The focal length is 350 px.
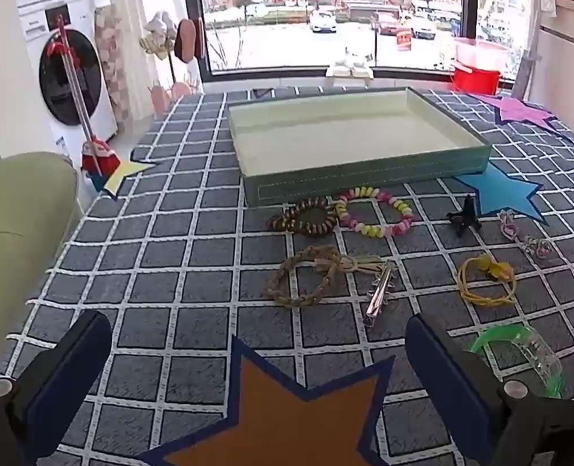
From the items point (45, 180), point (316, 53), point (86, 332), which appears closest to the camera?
point (86, 332)

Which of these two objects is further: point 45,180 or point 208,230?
point 45,180

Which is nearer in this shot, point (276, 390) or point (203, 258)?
point (276, 390)

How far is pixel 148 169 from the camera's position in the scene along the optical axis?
0.404m

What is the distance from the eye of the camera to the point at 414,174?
0.350 m

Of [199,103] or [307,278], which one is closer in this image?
[307,278]

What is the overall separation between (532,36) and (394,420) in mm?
2469

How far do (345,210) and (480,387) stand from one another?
0.256m

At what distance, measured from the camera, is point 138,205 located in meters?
0.346

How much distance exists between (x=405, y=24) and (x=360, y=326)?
2.232 meters

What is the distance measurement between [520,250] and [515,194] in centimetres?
9.9

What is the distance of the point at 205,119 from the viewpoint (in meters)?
0.511

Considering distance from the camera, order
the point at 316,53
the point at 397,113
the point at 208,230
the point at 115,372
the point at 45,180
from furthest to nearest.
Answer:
the point at 316,53
the point at 45,180
the point at 397,113
the point at 208,230
the point at 115,372

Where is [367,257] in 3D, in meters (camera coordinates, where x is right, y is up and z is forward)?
(0.064, -0.020, 0.277)

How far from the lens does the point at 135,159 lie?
42.6 centimetres

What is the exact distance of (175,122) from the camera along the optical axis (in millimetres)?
510

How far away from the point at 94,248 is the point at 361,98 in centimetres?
41.8

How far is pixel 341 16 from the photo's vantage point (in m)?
1.855

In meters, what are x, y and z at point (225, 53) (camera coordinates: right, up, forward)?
(-0.380, 1.157, 2.034)

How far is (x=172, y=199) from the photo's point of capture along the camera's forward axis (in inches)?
13.82

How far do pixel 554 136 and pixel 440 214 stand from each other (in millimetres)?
372

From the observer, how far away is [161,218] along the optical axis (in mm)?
327

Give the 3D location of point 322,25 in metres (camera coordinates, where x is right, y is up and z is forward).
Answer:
(0.246, 1.276, 1.902)
